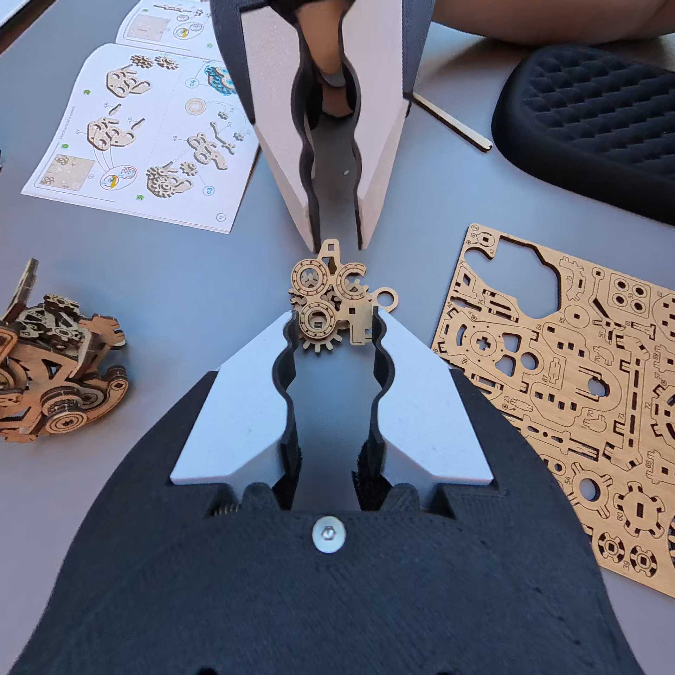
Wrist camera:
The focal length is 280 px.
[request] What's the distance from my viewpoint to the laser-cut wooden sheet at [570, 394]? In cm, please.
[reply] about 16 centimetres
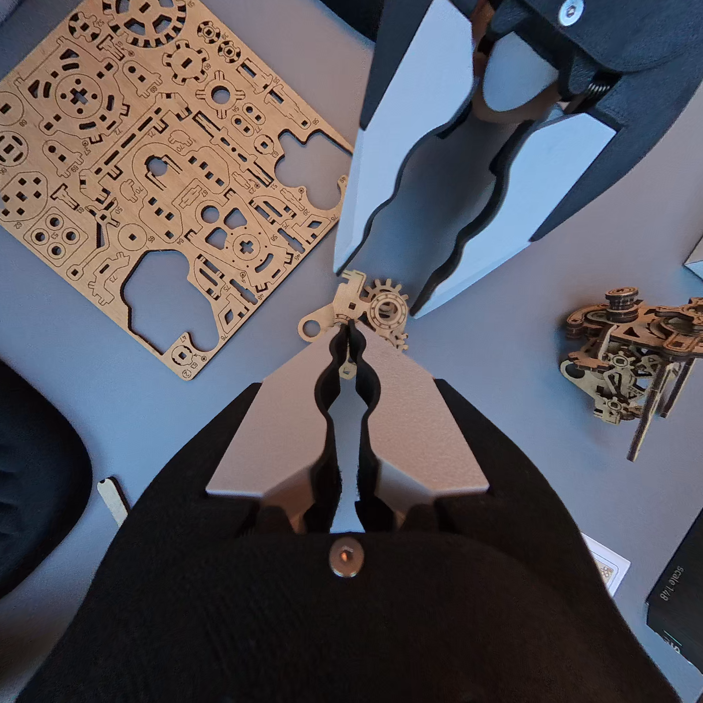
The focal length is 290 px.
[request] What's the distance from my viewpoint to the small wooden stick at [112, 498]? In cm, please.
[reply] about 16 centimetres
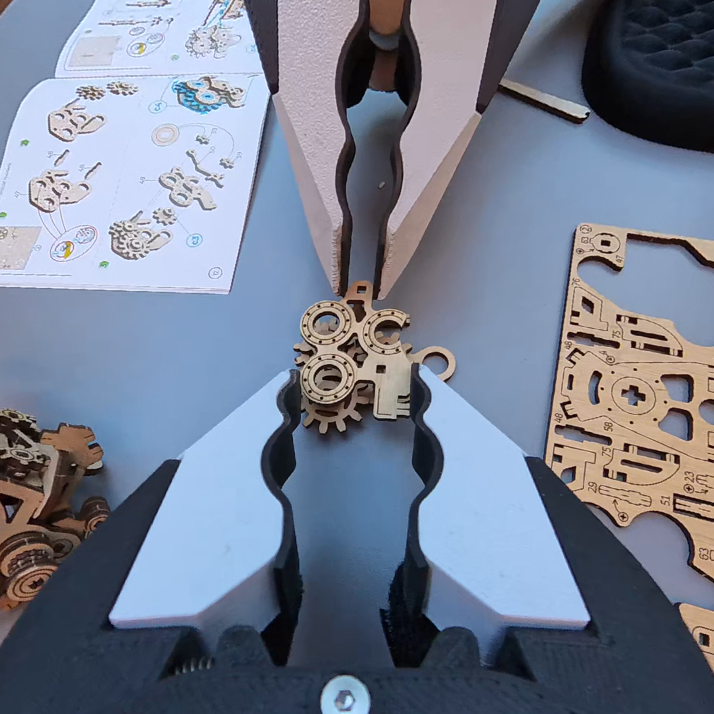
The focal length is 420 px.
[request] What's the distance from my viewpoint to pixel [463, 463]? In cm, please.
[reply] about 9 centimetres
